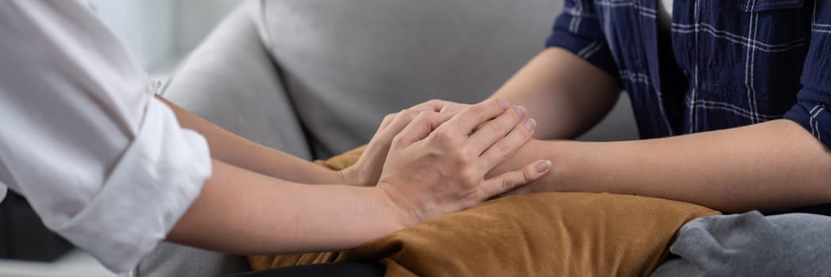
<question>I'm trying to tell which is farther from the camera, the shirt cuff at <142, 191> or the surface at <806, 114>.</question>
<answer>surface at <806, 114></answer>
<question>In this photo, does the surface at <716, 156> lie less than 4 m from the point the shot was taken from?</question>
<answer>Yes</answer>
<question>the camera and the surface at <615, 167> less than 1 m apart?</question>
<answer>No</answer>
<question>Need depth of the surface at <513, 139> from the camera. In m, please.</question>
<answer>1.7</answer>
